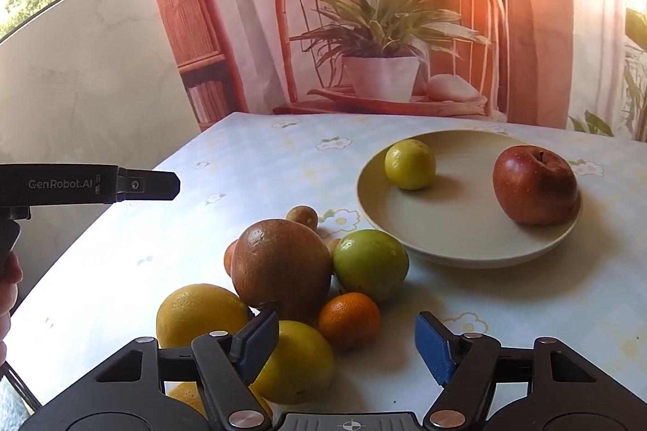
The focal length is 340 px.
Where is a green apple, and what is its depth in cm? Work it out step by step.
Position in the image: (371, 265)
Endpoints: (333, 250), (405, 277)
Size in pixels = √((405 − 333)² + (277 − 250)²) = 77 px
Real size ≈ 4.7 cm
Depth = focal length × real size ÷ size in pixels = 340 × 4.7 ÷ 77 = 20.8 cm
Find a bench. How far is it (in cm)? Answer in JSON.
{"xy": [569, 308], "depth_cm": 18.9}
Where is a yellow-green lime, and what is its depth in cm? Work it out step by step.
Position in the image: (410, 164)
Endpoints: (384, 164), (435, 164)
Size in pixels = 435 − 384 = 51 px
Real size ≈ 4.6 cm
Depth = focal length × real size ÷ size in pixels = 340 × 4.6 ÷ 51 = 30.7 cm
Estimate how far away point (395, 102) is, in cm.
56.8
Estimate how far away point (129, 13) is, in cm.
66.3
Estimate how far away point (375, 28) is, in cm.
49.2
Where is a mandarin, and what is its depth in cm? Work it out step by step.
Position in the image: (349, 321)
Endpoints: (340, 294), (357, 347)
Size in pixels = √((357 − 340)² + (347 − 294)²) = 56 px
Real size ≈ 3.2 cm
Depth = focal length × real size ÷ size in pixels = 340 × 3.2 ÷ 56 = 19.4 cm
